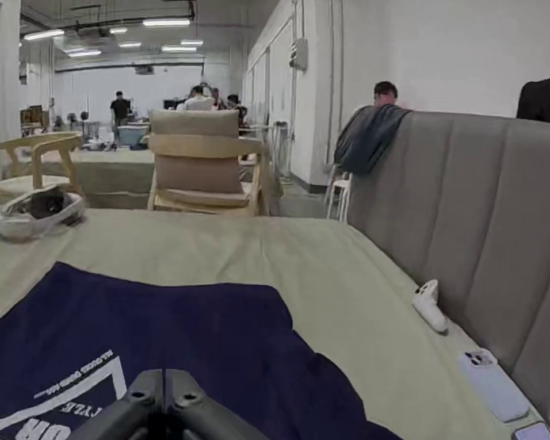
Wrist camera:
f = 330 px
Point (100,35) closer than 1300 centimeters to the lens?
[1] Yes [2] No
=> 1
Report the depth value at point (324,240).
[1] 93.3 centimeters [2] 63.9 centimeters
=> 1
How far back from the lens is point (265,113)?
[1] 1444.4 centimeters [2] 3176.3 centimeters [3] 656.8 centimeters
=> 3
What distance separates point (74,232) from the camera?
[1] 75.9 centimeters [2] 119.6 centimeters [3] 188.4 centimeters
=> 1
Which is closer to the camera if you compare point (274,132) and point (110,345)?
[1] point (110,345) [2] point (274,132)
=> 1
